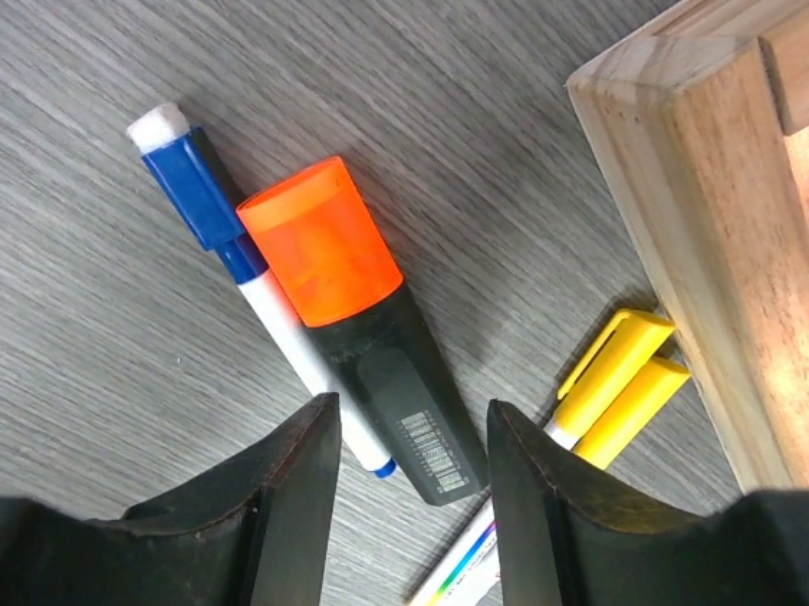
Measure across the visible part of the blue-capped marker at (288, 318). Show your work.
Actual span ≈ 11.2 cm
Endpoints: (151, 112), (391, 473)
Span in pixels = sqrt((391 - 151)^2 + (473 - 112)^2) = 433 px
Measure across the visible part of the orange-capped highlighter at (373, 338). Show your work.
Actual span ≈ 2.6 cm
Endpoints: (329, 362), (420, 314)
Span in pixels = sqrt((420 - 329)^2 + (362 - 314)^2) = 103 px
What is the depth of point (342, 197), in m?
0.12
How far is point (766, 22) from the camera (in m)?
0.08
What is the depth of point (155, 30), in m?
0.12
